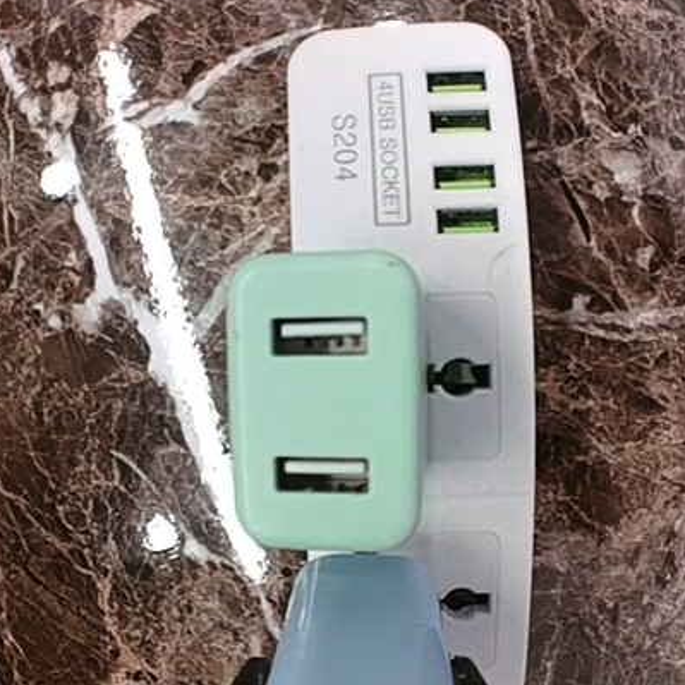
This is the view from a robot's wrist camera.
Is the mint-green USB charger located at <325, 400> too wide to be grasped by fingers that can open only to 2 in?
=> no
With the mint-green USB charger located at <325, 400> as the reference, is the white power strip located at <388, 127> down or up on screen?
=> up
does moving the white power strip located at <388, 127> to the pale blue plug located at <359, 649> mean bringing it closer to the camera or farther from the camera?
=> closer
Hey, how would you shift the mint-green USB charger located at <325, 400> so it ends up where the pale blue plug located at <359, 649> is? Use the camera's left/right, up/down and forward/back. (Unit: inches)
=> right 0.2 / down 1.4 / forward 0.1
